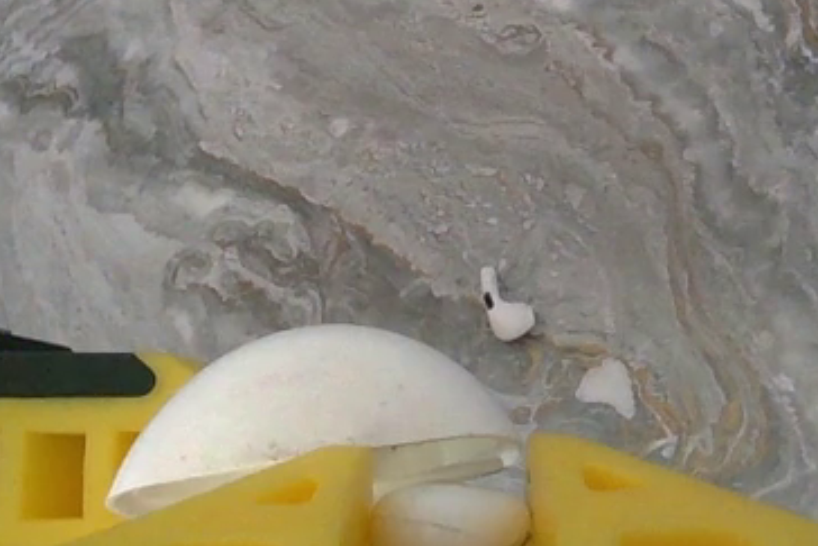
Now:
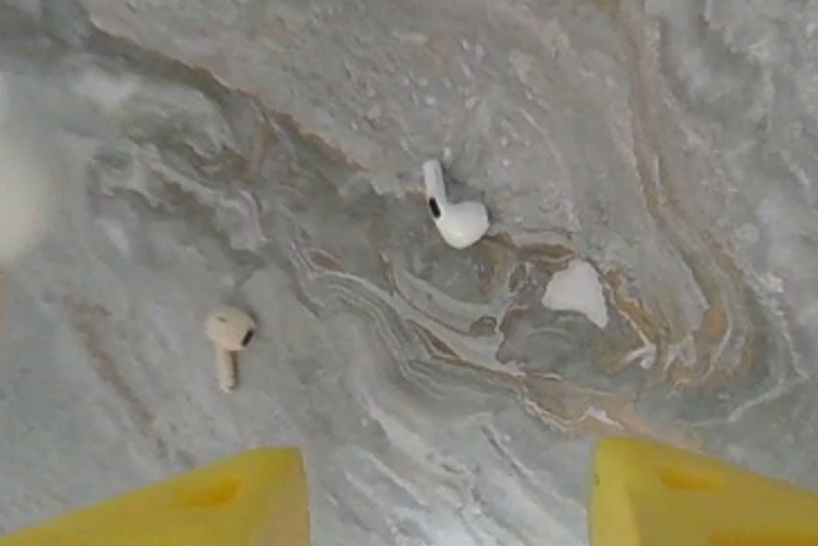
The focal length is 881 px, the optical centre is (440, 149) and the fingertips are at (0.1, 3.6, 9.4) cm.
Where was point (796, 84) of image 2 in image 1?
[808, 219]
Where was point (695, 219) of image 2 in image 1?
[718, 325]
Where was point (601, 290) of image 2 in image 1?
[630, 386]
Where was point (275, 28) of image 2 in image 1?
[363, 157]
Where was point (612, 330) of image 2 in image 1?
[638, 421]
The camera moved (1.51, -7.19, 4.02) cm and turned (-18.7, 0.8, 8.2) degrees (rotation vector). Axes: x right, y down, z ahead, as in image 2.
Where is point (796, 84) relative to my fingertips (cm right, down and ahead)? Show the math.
In image 1: (808, 219)
Lens distortion: small
Without the rotation = (808, 219) rotated by (18.7, -0.8, -8.2) degrees = (793, -127)
Parallax in y = -127 − 84 = -211 px
Pixels from centre = -127 − 149 = -276 px
Depth = (focal length × move down − pixels from centre × move ahead) ÷ parallax = (881 × (-7.19) − (-276) × 4.02) ÷ (-211) = (-6334.39 − (-1109.52)) ÷ (-211) = -5224.87 ÷ (-211) = 24.8 cm
Right of the camera = (x − centre x) × depth ÷ focal length = (796 − 440) × 24.8 ÷ 881 = 10.0 cm
Down from the camera = (y − centre y) × depth ÷ focal length = (84 − 149) × 24.8 ÷ 881 = -1.8 cm
Offset = (right, down, depth) − fingertips = (10.0, -1.8, 24.8) − (0.1, 3.6, 9.4) = (9.9, -5.4, 15.4) cm
Between the fingers? no
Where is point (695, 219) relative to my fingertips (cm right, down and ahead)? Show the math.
In image 1: (718, 325)
Lens distortion: small
Without the rotation = (718, 325) rotated by (18.7, -0.8, -8.2) degrees = (705, -5)
Parallax in y = -5 − 219 = -224 px
Pixels from centre = -5 − 149 = -154 px
Depth = (focal length × move down − pixels from centre × move ahead) ÷ parallax = (881 × (-7.19) − (-154) × 4.02) ÷ (-224) = (-6334.39 − (-619.08)) ÷ (-224) = -5715.31 ÷ (-224) = 25.5 cm
Right of the camera = (x − centre x) × depth ÷ focal length = (695 − 440) × 25.5 ÷ 881 = 7.4 cm
Down from the camera = (y − centre y) × depth ÷ focal length = (219 − 149) × 25.5 ÷ 881 = 2.0 cm
Offset = (right, down, depth) − fingertips = (7.4, 2.0, 25.5) − (0.1, 3.6, 9.4) = (7.3, -1.6, 16.1) cm
Between the fingers? no
